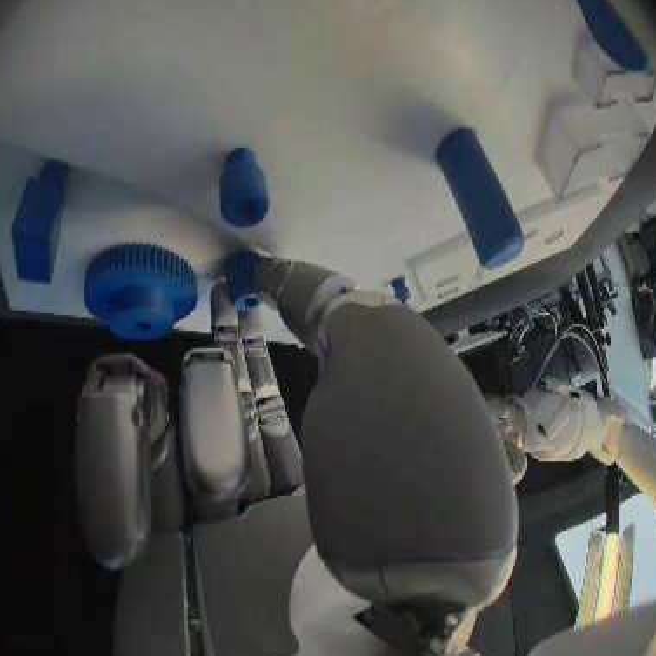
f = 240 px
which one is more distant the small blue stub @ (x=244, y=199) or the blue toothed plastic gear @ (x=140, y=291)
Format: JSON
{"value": "blue toothed plastic gear"}
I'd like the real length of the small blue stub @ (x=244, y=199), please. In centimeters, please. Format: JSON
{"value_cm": 1.8}
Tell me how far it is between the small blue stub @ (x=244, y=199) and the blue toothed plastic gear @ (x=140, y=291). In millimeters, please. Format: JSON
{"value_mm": 73}
